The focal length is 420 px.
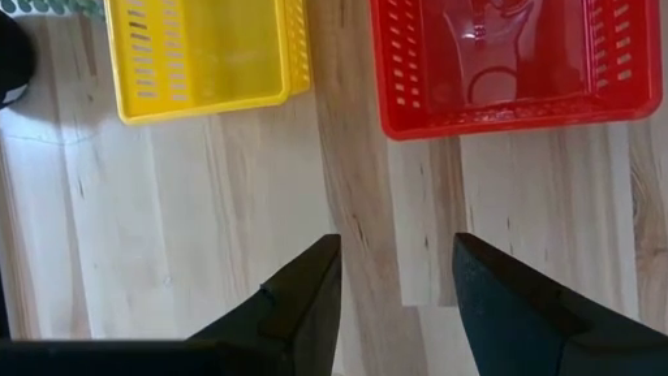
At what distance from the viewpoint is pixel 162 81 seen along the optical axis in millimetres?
278

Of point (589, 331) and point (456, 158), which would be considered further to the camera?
point (456, 158)

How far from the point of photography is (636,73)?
16.6 cm

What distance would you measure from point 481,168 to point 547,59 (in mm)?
70

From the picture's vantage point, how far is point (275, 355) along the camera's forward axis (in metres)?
0.053

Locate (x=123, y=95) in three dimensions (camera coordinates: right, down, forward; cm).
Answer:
(-12.4, -5.5, 25.6)

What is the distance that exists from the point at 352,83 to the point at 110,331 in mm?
283

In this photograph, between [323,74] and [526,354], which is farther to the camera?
[323,74]

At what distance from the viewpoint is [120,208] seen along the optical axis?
0.343 m

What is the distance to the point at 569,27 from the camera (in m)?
0.217

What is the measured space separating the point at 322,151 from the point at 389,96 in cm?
8.9

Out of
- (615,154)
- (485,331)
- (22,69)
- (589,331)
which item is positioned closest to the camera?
(589,331)

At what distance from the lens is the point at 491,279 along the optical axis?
0.257ft

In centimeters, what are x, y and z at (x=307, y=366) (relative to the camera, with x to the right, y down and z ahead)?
(-0.4, 2.8, 6.8)

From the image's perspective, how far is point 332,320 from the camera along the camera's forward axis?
89 mm

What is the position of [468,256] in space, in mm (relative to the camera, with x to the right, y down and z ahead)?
(29, 15, 90)

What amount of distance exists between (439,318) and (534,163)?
111 mm

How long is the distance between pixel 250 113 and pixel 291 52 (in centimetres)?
6.7

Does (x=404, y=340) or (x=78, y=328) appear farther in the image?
(x=78, y=328)

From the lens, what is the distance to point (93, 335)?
366mm

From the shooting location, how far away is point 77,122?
351 millimetres

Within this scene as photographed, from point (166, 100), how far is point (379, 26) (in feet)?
0.514

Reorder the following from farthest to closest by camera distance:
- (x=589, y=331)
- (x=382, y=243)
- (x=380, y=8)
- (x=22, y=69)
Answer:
(x=22, y=69) > (x=382, y=243) > (x=380, y=8) > (x=589, y=331)
